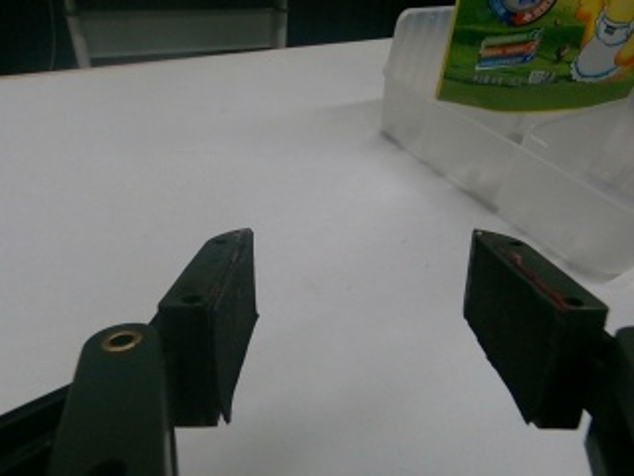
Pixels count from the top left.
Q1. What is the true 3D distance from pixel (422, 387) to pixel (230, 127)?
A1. 9.8 inches

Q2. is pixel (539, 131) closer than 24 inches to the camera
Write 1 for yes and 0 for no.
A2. 1

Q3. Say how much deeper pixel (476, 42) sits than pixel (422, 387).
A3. 3.5 inches

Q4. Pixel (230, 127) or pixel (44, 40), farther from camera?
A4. pixel (44, 40)

